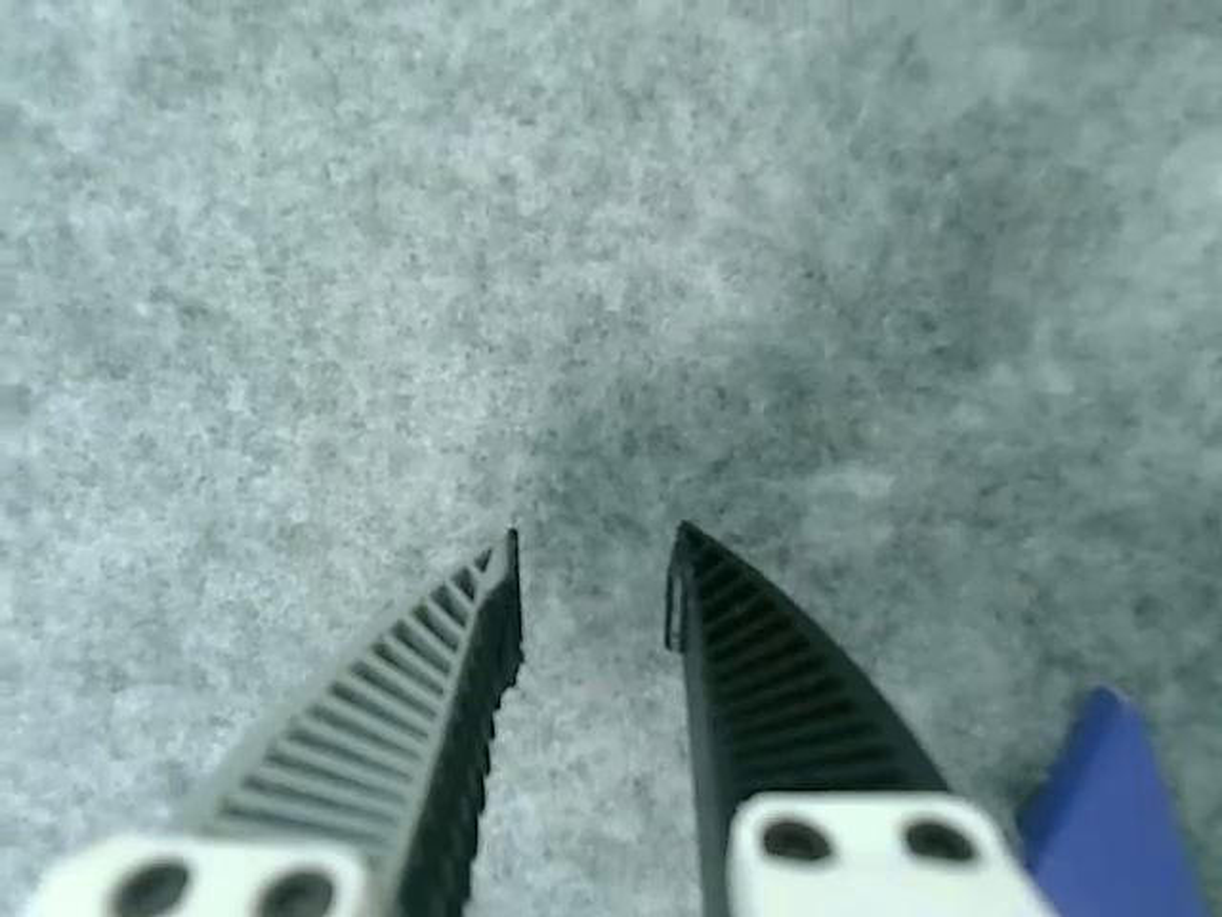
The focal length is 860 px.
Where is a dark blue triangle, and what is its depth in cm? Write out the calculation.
Location: (1108, 805)
Endpoints: (1021, 846), (1169, 797)
Size in the image = √((1169 - 1021)² + (846 - 797)²) = 156 px
Real size ≈ 2.1 cm
Depth = focal length · real size / size in the image = 860 · 2.1 / 156 = 11.6 cm
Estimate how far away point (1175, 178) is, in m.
0.11
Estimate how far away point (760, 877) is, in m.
0.07
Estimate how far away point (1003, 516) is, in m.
0.12
